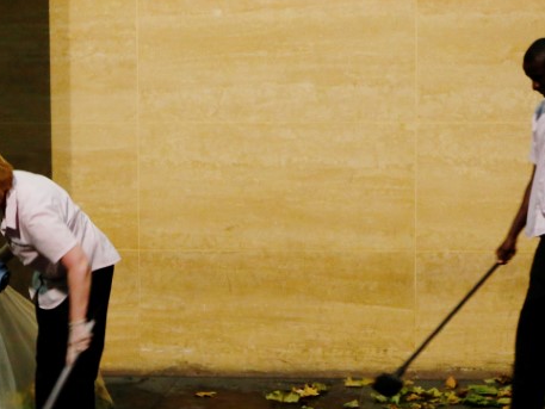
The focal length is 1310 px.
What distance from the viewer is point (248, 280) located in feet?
24.8

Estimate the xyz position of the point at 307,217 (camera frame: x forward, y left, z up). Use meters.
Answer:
(7.52, -0.20, -0.08)

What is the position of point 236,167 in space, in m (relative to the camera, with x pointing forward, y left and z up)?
(7.52, 0.21, 0.21)

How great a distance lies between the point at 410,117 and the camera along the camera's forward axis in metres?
7.43

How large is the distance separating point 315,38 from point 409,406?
2.14 meters

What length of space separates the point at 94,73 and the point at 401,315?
2250mm

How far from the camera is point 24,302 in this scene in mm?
6402

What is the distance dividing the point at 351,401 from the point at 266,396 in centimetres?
47

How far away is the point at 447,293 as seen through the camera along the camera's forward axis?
748cm

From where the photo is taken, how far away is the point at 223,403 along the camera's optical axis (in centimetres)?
698

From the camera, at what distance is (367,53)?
7.43 metres

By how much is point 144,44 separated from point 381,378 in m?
2.37

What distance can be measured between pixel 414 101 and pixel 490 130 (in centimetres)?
46

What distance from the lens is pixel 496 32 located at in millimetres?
7372

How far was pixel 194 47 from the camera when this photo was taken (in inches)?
295

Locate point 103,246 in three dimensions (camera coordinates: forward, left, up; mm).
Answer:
(5872, 761, -188)

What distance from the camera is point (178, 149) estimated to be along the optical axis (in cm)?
754

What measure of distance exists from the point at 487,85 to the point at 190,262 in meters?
1.98
